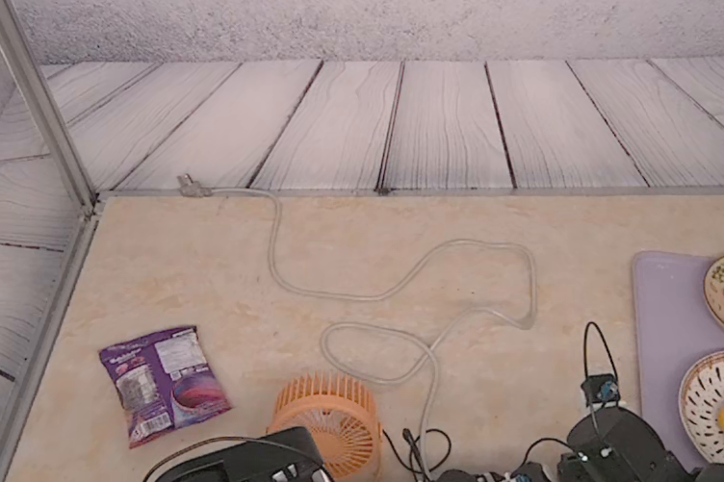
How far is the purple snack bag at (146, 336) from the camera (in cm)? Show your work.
Endpoints: (98, 349), (194, 324)
True size ≈ 13.4 cm
Size in pixels = √((194 − 98)² + (349 − 324)²) = 99 px
Focal length ≈ 730 px
Depth = focal length × true size / size in pixels = 730 × 13.4 / 99 = 98.8 cm
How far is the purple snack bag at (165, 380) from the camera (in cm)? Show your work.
Endpoints: (117, 397), (213, 362)
True size ≈ 13.0 cm
Size in pixels = √((213 − 117)² + (397 − 362)²) = 102 px
Depth = focal length × true size / size in pixels = 730 × 13.0 / 102 = 93.0 cm
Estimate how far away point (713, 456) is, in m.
0.910
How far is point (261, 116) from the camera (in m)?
1.152
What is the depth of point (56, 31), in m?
1.035
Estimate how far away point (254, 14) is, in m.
1.026
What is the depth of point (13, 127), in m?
1.068
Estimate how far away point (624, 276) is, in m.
1.119
